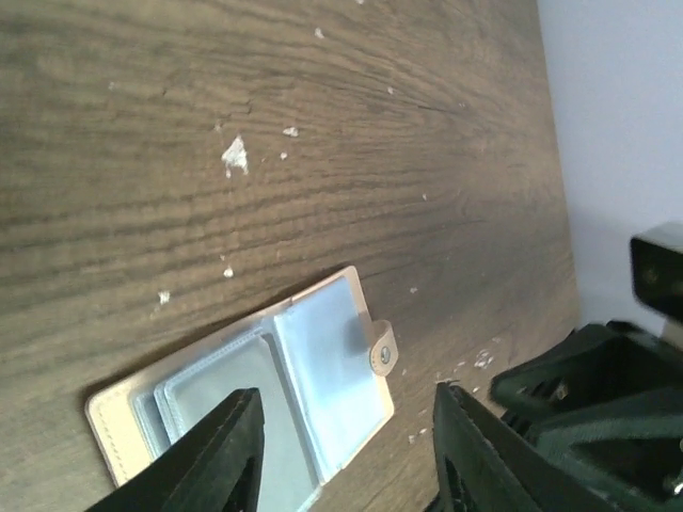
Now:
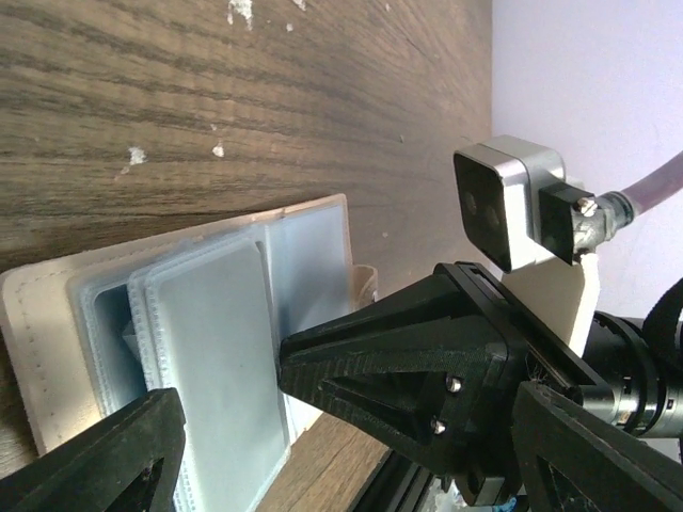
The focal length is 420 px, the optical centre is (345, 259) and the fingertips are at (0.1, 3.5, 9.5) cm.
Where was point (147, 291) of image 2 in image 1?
[170, 395]
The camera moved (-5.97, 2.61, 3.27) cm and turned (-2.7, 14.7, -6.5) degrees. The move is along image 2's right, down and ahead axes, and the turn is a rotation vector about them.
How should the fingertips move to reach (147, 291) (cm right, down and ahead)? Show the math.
Same point in image 1: (170, 395)
Lens distortion: small
Corrected for the turn = (170, 395) rotated by (2.7, -14.7, 6.5) degrees = (12, 363)
Disparity in x = 12 − 147 = -135 px
Pixels from centre = 12 − 345 = -333 px
Depth = (focal length × move right − pixels from centre × move ahead) / disparity = (420 × (-5.97) − (-333) × 3.27) / (-135) = (-2507.4 − (-1088.91)) / (-135) = -1418.49 / (-135) = 10.5 cm
Right of the camera = (x − centre x) × depth / focal length = (147 − 345) × 10.5 / 420 = -5.0 cm
Down from the camera = (y − centre y) × depth / focal length = (291 − 259) × 10.5 / 420 = 0.8 cm
Offset = (right, down, depth) − fingertips = (-5.0, 0.8, 10.5) − (0.1, 3.5, 9.5) = (-5.1, -2.7, 1.0) cm
Between the fingers? no
